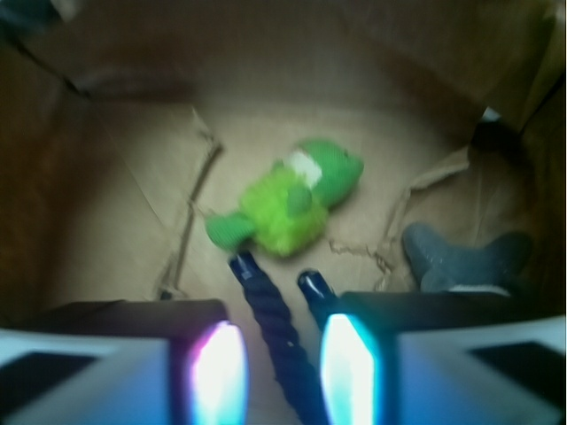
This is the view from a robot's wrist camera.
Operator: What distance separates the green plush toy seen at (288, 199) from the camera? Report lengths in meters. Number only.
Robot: 0.132
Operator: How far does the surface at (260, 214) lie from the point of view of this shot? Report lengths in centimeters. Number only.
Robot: 13.7
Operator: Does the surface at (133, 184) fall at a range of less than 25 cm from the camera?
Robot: yes
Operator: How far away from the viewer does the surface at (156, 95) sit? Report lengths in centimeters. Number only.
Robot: 17.7
